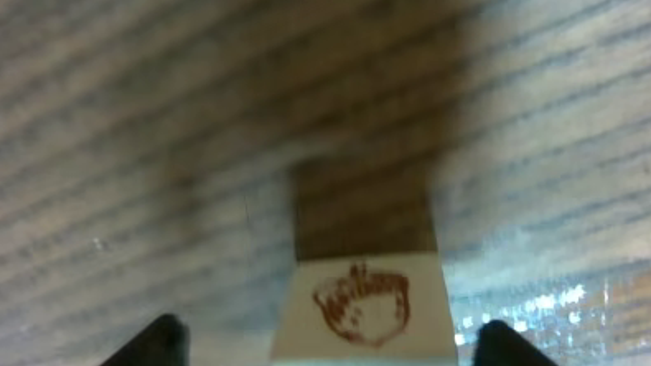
1. Length of the straight line joining the point at (x=424, y=259) and the cream cube at (x=366, y=348)? In centimetres, please.
2.8
2. From the camera's viewpoint, is the point at (x=147, y=300) closer in than the cream cube at (x=366, y=348)? (yes/no)
no
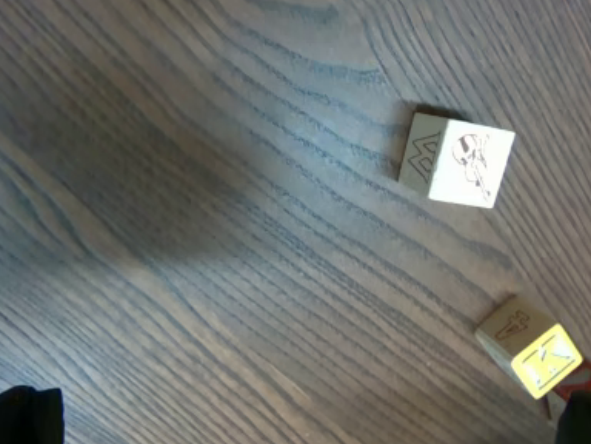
3. Length of the straight line joining the cream cube at (x=457, y=158) and the point at (x=156, y=96)? In centimetres, please.
11.6
4. From the camera's viewpoint, is the cream cube at (x=457, y=158) closer in than the point at (x=376, y=233)? (yes/no)
yes
